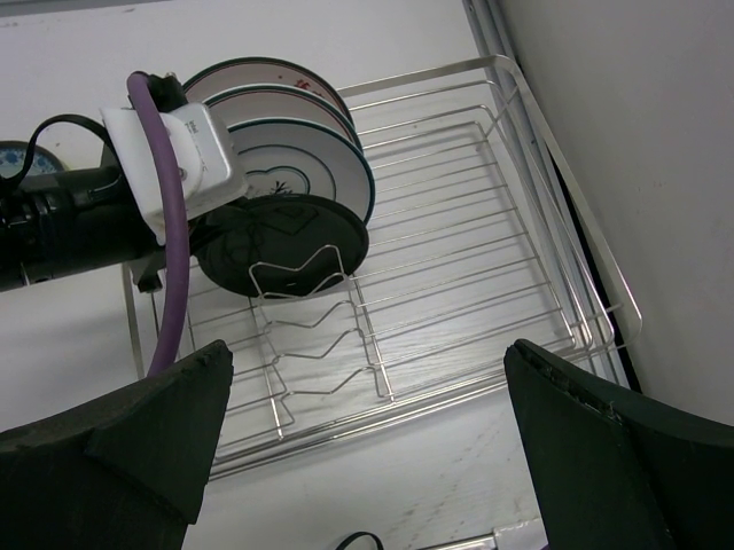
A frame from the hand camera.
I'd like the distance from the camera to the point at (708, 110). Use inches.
Around 13.8 in.
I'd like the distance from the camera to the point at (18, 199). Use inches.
Around 8.7 in.
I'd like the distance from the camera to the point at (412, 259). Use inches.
Around 19.3 in.
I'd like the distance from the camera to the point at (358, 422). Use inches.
Around 17.2 in.
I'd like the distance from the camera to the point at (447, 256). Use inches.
Around 19.5 in.
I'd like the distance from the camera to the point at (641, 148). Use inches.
Around 16.9 in.
